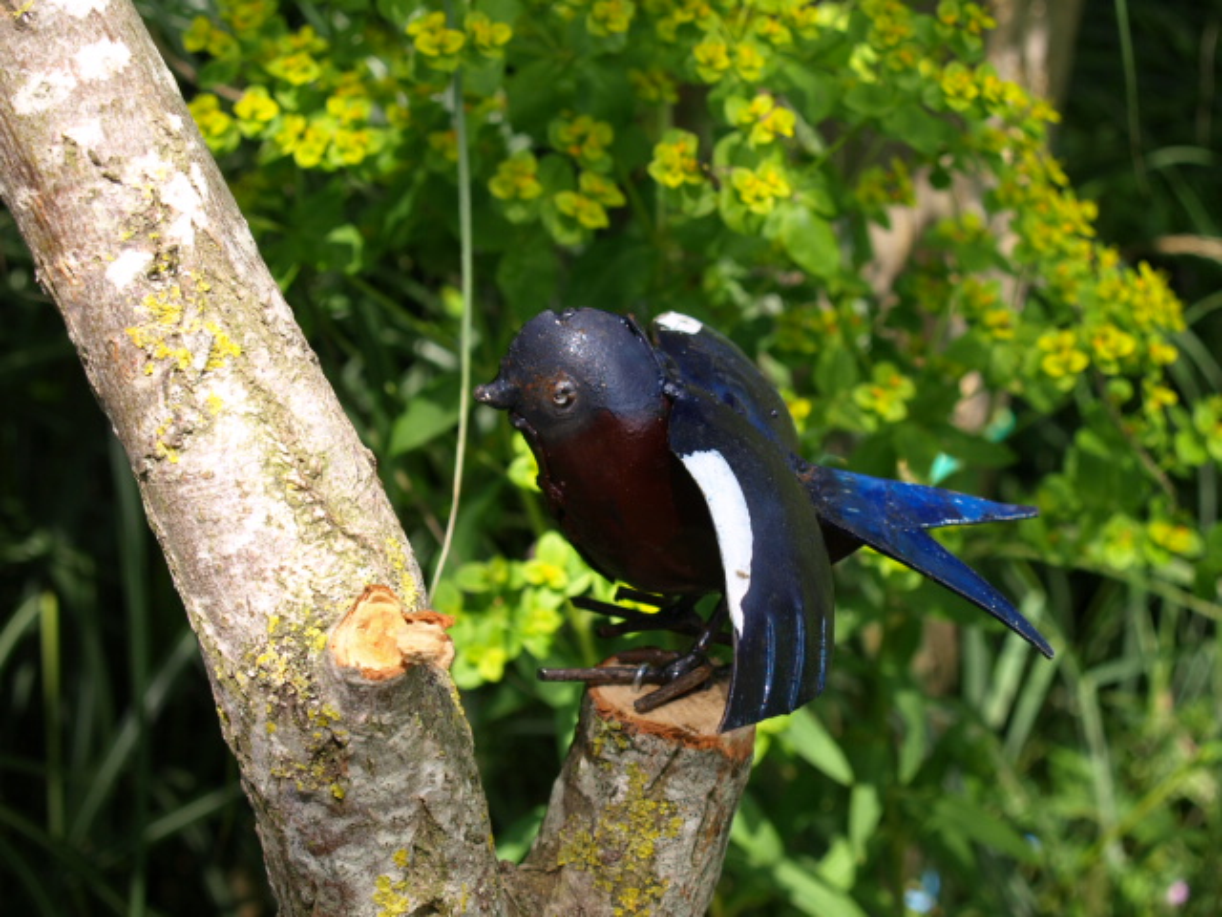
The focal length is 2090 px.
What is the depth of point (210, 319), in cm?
55.7
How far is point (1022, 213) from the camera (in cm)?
78.4
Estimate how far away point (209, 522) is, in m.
0.548
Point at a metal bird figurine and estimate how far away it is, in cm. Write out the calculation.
Location: (716, 493)
Endpoints: (510, 350), (1049, 654)
Size in pixels = sqrt((1049 - 510)^2 + (654 - 350)^2) = 619 px
Real size ≈ 17.0 cm
Distance from the camera = focal length * real size / size in pixels = 2090 * 17.0 / 619 = 57.4 cm
